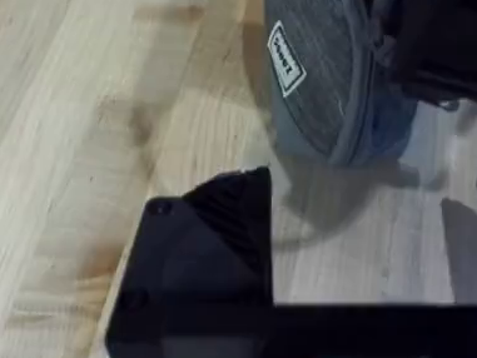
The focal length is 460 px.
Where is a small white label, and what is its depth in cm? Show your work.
Pixel: (292, 73)
Edge pixels: (275, 23), (295, 88)
Size in pixels = √((295 − 275)² + (88 − 23)²) = 68 px
Real size ≈ 3.7 cm
Depth = focal length × real size / size in pixels = 460 × 3.7 / 68 = 25.0 cm
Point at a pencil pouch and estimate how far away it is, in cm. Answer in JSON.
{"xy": [342, 114], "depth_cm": 21.4}
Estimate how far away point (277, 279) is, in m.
0.238
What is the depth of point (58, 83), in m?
0.285
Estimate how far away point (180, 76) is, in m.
0.287
